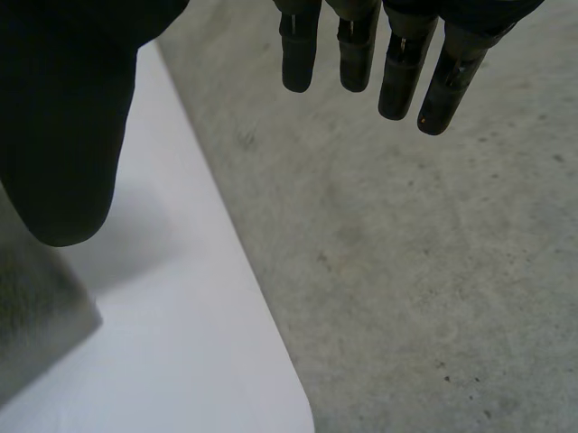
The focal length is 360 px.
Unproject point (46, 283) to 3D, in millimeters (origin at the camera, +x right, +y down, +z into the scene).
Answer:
(-140, 41, 206)

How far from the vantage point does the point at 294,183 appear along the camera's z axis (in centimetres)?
52.3

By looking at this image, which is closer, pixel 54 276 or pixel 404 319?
pixel 54 276

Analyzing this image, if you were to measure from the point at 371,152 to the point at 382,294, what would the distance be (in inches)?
8.15

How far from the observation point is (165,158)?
1.379 ft

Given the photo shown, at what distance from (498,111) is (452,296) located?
259mm

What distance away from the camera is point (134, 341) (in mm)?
254

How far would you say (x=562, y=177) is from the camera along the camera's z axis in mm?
459

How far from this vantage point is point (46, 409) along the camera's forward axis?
180 millimetres

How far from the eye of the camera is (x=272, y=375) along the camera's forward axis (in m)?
0.467

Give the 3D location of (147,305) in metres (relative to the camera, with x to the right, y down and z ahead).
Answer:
(-0.111, 0.074, 0.284)

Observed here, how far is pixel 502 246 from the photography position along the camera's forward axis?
1.581 ft

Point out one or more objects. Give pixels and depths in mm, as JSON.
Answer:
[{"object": "grey carpeted floor", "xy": [433, 270], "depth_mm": 502}]

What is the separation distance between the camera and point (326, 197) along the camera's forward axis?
20.37 inches

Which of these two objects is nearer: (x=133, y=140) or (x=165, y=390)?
(x=165, y=390)

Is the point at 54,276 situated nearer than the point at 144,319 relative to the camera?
Yes

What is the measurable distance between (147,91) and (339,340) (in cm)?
44.4

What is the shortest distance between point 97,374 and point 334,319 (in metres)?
0.378
